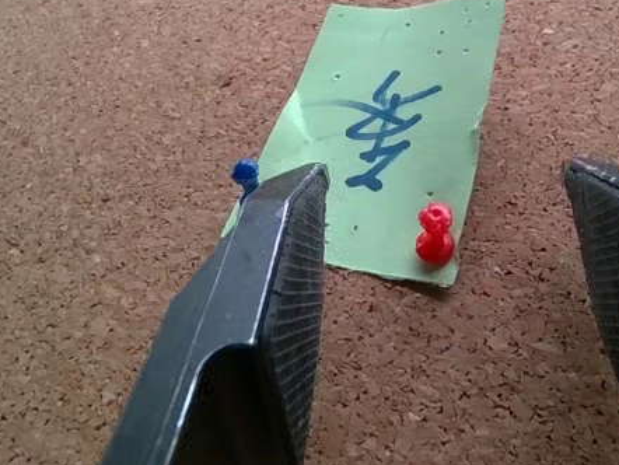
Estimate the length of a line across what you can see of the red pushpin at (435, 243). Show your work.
True size ≈ 1.2 cm
Edge pixels: (435, 203), (435, 265)
Apparent size = 265 - 203 = 62 px
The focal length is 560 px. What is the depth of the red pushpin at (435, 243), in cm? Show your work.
Depth = focal length · true size / apparent size = 560 · 1.2 / 62 = 10.8 cm
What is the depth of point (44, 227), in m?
0.12
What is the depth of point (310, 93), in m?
0.14
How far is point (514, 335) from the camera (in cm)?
9.7
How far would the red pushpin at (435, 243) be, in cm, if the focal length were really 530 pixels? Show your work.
Depth = focal length · true size / apparent size = 530 · 1.2 / 62 = 10.3 cm
